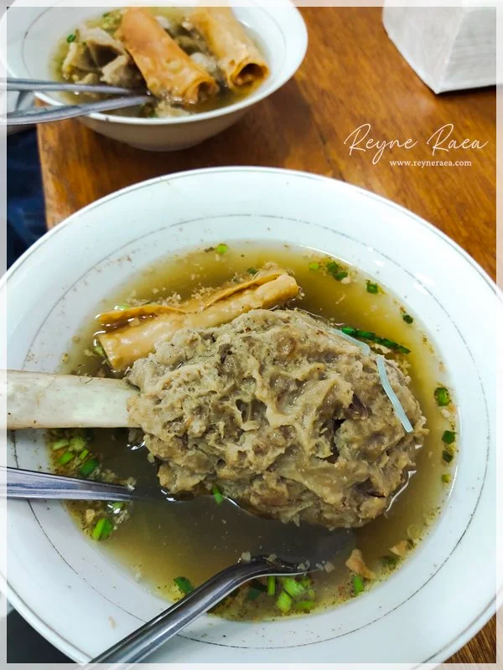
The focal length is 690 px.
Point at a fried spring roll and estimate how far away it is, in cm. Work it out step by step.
Position in the image: (204, 319)
Edges: (105, 351), (296, 284)
Size in the image = √((296 − 105)² + (351 − 284)²) = 202 px
Real size ≈ 8.2 cm
Depth = focal length × real size ÷ size in the image = 690 × 8.2 ÷ 202 = 28.0 cm
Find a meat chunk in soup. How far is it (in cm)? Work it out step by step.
Position in the image: (277, 418)
Edges: (128, 378), (412, 456)
Size in the image = √((412 − 128)² + (456 − 378)²) = 295 px
Real size ≈ 10.0 cm
Depth = focal length × real size ÷ size in the image = 690 × 10.0 ÷ 295 = 23.4 cm
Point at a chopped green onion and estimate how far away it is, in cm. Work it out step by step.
Position in the image: (375, 338)
Edges: (342, 327), (410, 351)
Size in the image = √((410 − 342)² + (351 − 327)²) = 72 px
Real size ≈ 3.0 cm
Depth = focal length × real size ÷ size in the image = 690 × 3.0 ÷ 72 = 28.8 cm
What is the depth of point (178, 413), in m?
0.234
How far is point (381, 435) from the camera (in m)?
0.235
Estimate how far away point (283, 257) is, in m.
0.307
